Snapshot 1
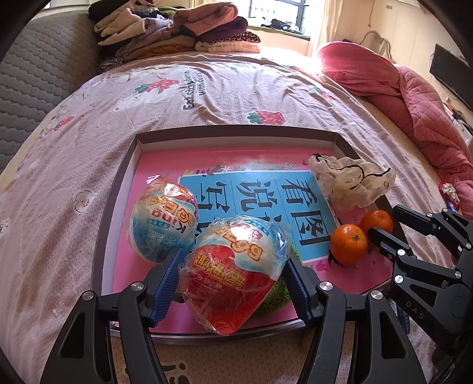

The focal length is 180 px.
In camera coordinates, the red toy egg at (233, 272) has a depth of 8.1 cm.
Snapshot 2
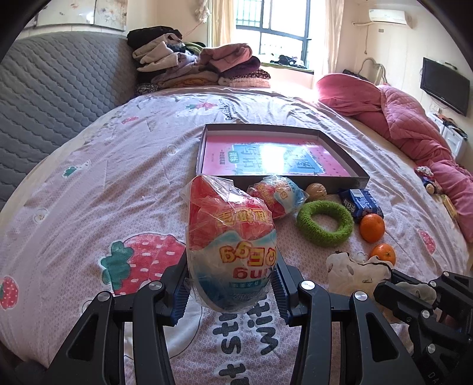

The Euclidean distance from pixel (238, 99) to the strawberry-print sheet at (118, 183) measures 60.1 cm.
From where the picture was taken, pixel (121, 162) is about 31.4 cm away.
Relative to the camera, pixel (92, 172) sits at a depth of 28.3 cm.
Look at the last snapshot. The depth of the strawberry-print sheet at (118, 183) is 26.3 cm.
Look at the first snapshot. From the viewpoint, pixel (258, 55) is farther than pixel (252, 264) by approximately 63.2 cm.
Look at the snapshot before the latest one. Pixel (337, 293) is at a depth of 6.5 cm.
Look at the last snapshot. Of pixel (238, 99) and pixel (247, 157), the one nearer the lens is pixel (247, 157).
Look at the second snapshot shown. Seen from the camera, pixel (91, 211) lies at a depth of 21.3 cm.
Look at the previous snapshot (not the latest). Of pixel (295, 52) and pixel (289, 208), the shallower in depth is pixel (289, 208).
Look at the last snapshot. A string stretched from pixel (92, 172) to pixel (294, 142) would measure 45.8 cm.
